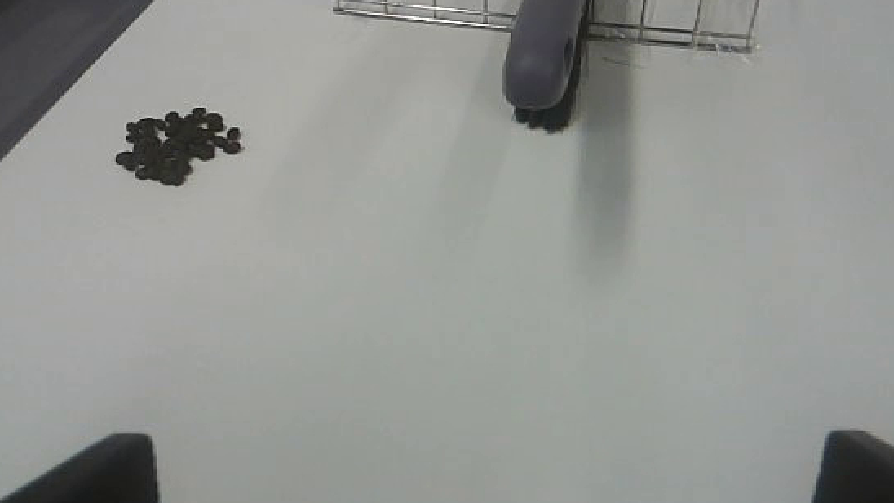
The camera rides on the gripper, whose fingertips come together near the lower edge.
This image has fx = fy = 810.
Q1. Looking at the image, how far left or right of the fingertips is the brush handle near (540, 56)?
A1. right 28 millimeters

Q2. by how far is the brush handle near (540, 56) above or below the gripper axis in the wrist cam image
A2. up 37 millimeters

